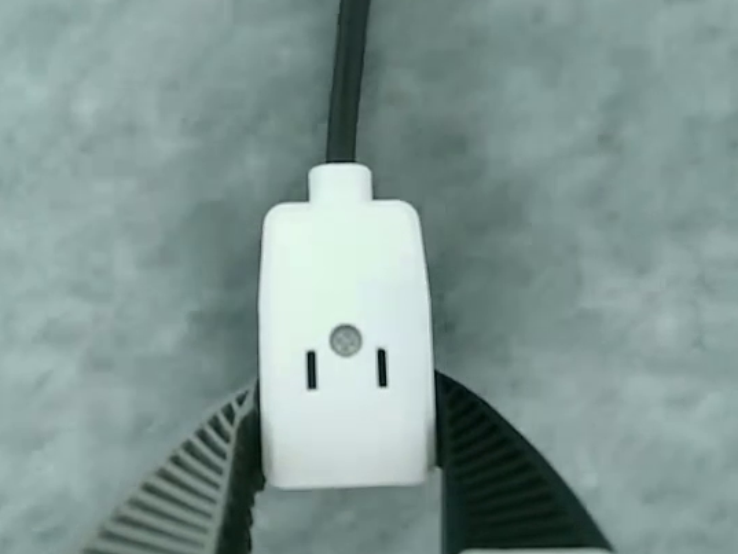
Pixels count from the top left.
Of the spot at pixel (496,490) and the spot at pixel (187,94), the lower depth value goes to the spot at pixel (496,490).
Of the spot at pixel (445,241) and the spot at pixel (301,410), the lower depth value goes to the spot at pixel (301,410).
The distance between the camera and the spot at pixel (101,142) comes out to 0.117 m.
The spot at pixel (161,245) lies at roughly 0.121 m from the camera.
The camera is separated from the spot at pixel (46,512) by 0.127 m.
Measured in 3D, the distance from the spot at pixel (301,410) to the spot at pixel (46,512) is 0.068 m.
